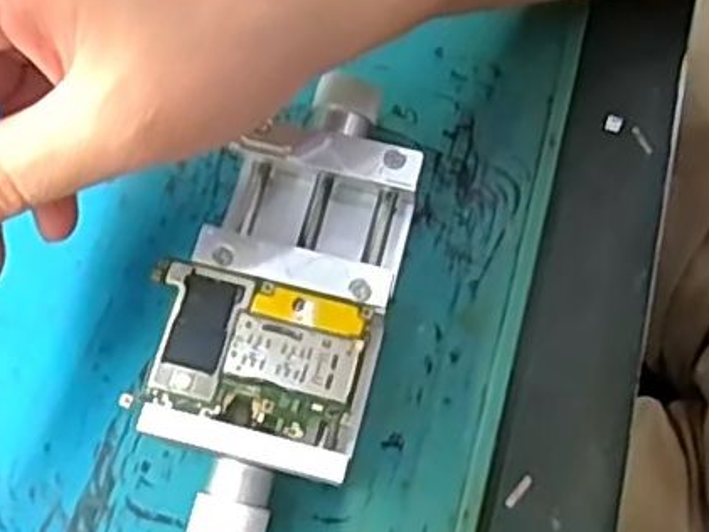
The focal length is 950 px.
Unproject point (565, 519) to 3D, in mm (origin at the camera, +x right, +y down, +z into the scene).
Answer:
(61, 74, 280)

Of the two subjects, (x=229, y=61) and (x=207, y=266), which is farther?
(x=207, y=266)

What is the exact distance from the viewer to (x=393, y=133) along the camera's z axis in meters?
0.311

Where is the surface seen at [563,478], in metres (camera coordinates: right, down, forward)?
(0.062, 0.063, 0.283)

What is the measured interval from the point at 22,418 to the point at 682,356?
1.378 ft

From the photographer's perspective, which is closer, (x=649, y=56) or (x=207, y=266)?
(x=207, y=266)

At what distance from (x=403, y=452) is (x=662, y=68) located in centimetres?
15.6

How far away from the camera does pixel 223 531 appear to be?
256mm

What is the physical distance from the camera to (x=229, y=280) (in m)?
0.268

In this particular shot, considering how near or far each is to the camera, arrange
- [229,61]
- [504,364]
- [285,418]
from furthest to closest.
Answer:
1. [504,364]
2. [285,418]
3. [229,61]

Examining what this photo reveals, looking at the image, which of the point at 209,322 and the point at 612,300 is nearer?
the point at 209,322

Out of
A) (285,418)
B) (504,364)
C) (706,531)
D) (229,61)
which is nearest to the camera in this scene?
(229,61)

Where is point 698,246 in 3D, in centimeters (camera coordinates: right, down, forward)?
(20.7, -1.2, 56.8)

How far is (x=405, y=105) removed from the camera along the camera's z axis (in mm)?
312

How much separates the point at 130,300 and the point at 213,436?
0.064 meters

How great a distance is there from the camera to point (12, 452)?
0.287m

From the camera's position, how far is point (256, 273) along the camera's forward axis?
26.8 cm

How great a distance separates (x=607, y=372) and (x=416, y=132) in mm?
97

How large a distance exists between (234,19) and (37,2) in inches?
1.66

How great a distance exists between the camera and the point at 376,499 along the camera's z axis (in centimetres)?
28.1

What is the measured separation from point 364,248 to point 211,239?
5.1 cm

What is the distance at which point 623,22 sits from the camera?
0.318 m

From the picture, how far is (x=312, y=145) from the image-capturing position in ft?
0.908
